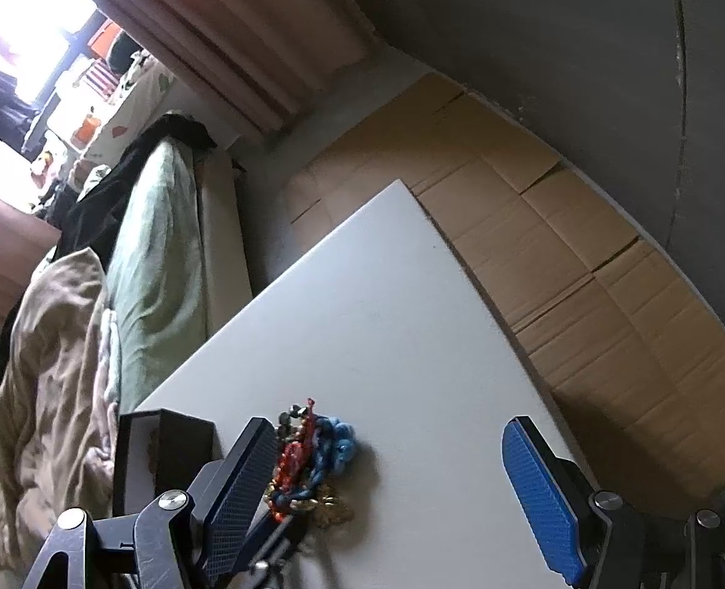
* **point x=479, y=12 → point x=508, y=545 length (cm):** 83
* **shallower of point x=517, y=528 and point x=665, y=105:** point x=517, y=528
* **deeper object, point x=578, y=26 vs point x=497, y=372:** point x=578, y=26
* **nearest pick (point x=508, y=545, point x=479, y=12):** point x=508, y=545
